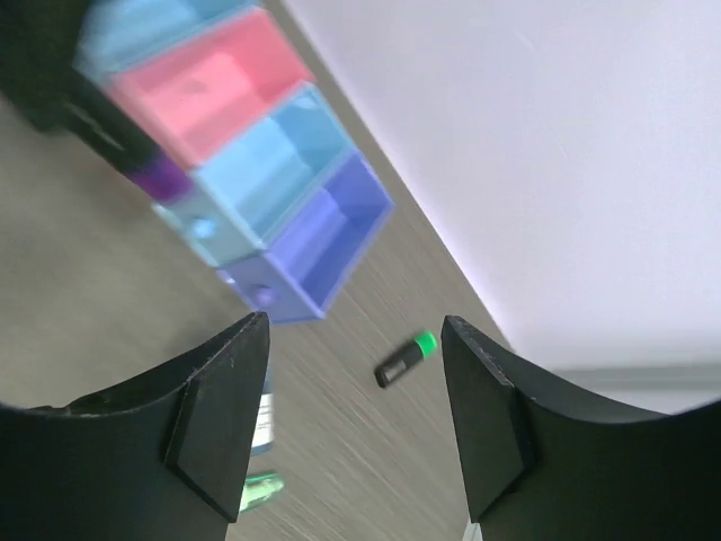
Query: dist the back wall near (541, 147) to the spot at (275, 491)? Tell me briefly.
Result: Around 45.7cm, point to point.
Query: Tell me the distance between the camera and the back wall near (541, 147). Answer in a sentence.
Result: I'd estimate 51.0cm.
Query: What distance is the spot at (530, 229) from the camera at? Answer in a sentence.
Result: It's about 59.1cm away.
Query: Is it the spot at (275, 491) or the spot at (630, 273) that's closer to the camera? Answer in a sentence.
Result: It looks like the spot at (275, 491) is nearer.
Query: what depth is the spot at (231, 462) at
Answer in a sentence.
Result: The depth is 10.7cm.
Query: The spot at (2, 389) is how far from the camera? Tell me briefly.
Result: 27.1cm.
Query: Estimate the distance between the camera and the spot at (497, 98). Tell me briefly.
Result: Around 49.5cm.
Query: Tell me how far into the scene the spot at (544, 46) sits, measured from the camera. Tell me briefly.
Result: Depth: 44.0cm.
